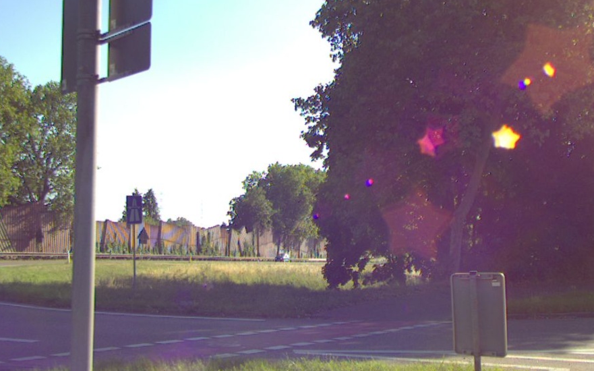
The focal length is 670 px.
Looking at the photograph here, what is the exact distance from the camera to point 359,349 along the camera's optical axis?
10033 millimetres

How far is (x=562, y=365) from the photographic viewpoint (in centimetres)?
872

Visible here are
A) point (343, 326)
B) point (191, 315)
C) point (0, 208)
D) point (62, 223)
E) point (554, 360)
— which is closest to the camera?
point (554, 360)

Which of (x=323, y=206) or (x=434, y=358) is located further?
(x=323, y=206)

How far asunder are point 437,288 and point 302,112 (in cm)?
865

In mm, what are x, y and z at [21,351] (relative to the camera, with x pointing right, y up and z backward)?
(-4009, -2317, -9333)

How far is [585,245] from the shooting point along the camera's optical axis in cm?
3273

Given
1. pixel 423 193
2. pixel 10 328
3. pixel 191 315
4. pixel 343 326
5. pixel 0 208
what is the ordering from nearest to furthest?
pixel 10 328, pixel 343 326, pixel 191 315, pixel 423 193, pixel 0 208

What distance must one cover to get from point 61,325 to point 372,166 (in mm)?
13779

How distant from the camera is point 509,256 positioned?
28.1 m

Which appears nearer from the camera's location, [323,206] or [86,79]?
[86,79]

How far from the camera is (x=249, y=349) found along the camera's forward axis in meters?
9.88

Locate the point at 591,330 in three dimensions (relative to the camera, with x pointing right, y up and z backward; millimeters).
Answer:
(5604, -2691, -13007)

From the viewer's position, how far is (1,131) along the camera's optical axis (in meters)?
58.0

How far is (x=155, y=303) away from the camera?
694 inches

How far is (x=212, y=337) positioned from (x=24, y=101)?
53.4 meters

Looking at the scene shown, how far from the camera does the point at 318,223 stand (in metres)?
37.1

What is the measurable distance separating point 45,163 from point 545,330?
2215 inches

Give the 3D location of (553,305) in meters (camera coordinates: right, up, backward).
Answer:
(6.93, -3.16, -18.46)

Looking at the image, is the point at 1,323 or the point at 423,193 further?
the point at 423,193

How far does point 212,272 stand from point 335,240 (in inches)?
701

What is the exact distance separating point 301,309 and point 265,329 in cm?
427

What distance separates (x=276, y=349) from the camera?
9898 millimetres
